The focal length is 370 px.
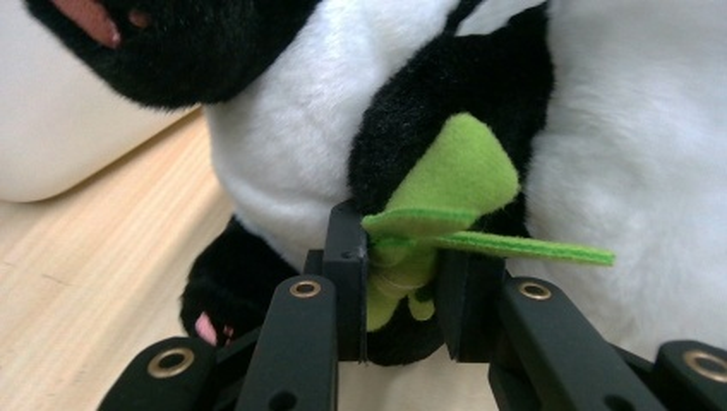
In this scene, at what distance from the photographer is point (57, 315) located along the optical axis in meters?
0.177

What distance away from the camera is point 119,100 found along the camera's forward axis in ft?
0.675

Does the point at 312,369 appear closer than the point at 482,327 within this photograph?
Yes

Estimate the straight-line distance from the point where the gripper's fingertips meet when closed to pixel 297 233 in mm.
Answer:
33

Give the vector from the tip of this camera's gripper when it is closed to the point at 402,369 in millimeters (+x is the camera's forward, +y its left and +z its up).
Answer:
(40, -6, -60)

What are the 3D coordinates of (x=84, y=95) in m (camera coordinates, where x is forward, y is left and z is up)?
(0.192, 0.145, 0.058)

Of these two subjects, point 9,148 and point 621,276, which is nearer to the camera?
point 621,276

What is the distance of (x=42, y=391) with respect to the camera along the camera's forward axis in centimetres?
15.8

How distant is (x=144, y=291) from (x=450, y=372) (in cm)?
14.8

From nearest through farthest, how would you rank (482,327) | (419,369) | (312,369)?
1. (312,369)
2. (482,327)
3. (419,369)

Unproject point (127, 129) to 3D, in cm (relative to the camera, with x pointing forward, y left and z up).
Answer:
(21.8, 13.9, 4.5)

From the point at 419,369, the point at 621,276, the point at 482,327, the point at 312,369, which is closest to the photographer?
the point at 312,369

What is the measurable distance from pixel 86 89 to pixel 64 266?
9.3 centimetres

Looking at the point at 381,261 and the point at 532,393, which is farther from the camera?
the point at 381,261

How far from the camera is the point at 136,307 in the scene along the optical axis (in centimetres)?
17.7

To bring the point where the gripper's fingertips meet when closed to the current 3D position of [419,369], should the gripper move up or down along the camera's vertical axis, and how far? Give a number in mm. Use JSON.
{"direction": "down", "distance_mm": 60}

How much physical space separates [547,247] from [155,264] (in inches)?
7.32

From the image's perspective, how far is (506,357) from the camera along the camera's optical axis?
0.071 metres

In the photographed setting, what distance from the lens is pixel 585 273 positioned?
90 mm

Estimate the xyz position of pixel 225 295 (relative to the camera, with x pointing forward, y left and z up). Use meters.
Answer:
(0.130, 0.048, -0.031)

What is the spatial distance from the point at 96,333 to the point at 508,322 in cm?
18.6

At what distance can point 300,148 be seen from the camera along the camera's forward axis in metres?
0.112

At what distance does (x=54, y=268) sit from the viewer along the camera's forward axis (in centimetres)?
19.3

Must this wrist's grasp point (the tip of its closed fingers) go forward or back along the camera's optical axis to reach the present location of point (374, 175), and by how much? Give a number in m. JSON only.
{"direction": "back", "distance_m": 0.025}

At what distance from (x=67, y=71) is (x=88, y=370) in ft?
0.466

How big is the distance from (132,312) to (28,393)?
48 millimetres

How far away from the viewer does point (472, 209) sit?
0.075 meters
